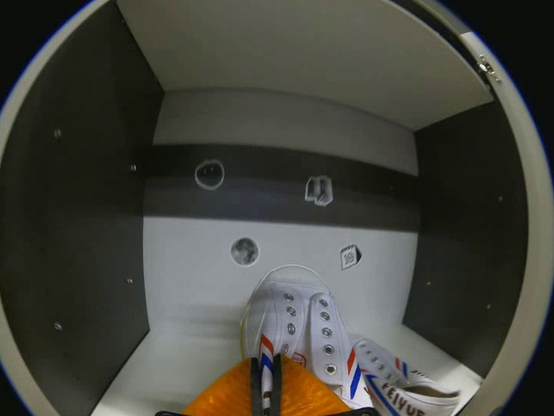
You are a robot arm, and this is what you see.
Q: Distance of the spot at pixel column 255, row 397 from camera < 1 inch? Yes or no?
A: No.
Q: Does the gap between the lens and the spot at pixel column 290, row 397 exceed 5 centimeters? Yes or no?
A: Yes.
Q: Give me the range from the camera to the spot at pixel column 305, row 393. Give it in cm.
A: Somewhere near 7.9 centimeters.
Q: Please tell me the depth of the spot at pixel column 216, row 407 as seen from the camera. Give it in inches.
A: It's about 2.6 inches away.
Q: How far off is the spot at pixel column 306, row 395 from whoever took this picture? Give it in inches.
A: Estimated at 3.0 inches.
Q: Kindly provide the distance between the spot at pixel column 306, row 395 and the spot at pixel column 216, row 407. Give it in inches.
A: Roughly 1.6 inches in a straight line.
